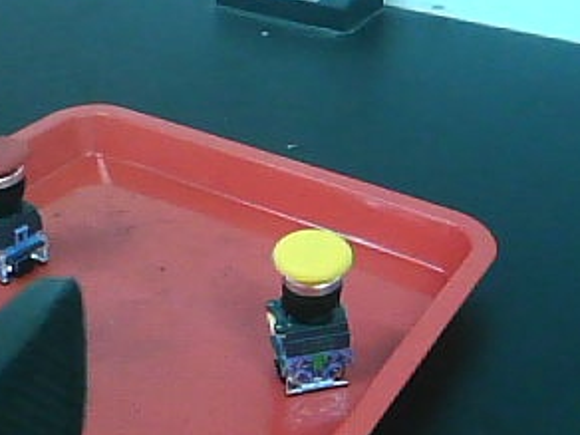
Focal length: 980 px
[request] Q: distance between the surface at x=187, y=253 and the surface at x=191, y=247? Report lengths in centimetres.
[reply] Looks like 0.7 centimetres.
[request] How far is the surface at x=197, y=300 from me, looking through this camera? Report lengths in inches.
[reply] It's about 22.3 inches away.
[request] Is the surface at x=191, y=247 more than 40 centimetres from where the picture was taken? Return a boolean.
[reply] true
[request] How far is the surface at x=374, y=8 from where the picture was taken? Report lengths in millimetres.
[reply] About 950 millimetres from the camera.
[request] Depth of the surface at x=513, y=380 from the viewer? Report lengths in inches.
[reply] It's 20.0 inches away.
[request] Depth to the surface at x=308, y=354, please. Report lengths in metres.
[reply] It's roughly 0.488 metres from the lens.
